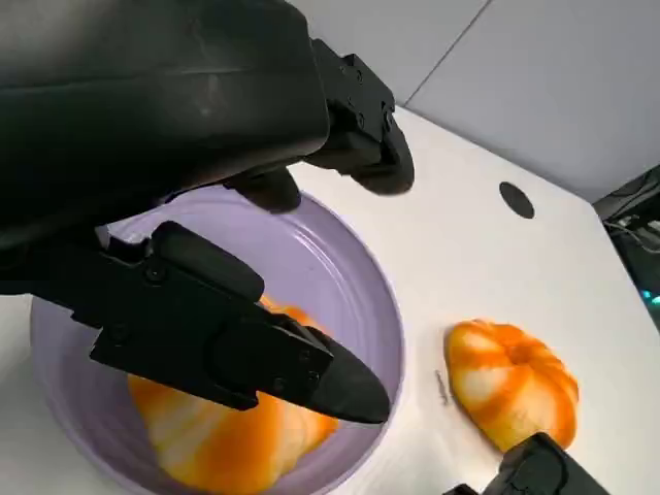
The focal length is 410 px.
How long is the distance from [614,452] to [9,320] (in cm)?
38.7

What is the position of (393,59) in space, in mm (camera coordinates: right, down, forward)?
(53, -175, 371)

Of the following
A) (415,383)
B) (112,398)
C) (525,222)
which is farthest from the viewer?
(525,222)

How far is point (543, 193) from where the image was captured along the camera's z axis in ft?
1.544

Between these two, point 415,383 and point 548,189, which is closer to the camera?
point 415,383

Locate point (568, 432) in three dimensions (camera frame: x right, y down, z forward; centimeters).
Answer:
(13.4, 10.6, 23.1)

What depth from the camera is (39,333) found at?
6.52 inches

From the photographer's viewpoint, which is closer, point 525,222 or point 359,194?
point 359,194

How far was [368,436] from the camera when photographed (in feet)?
0.653

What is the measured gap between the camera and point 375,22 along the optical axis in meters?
0.343

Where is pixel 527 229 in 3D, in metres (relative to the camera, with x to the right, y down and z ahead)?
(0.195, -0.020, 0.411)

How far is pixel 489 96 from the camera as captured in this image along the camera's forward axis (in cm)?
40.3

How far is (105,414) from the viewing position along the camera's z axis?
0.167m

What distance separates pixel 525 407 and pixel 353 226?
0.160 metres

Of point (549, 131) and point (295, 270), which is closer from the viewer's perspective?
point (295, 270)

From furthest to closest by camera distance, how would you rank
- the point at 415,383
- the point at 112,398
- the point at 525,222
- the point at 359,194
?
the point at 525,222, the point at 359,194, the point at 415,383, the point at 112,398

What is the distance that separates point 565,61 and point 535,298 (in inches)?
8.72

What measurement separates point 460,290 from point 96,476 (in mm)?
254

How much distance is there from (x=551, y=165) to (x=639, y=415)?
0.921 feet

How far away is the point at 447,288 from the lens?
0.310 meters

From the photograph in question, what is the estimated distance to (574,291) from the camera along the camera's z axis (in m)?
0.391

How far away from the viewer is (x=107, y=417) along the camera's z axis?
167 mm

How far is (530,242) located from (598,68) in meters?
0.174
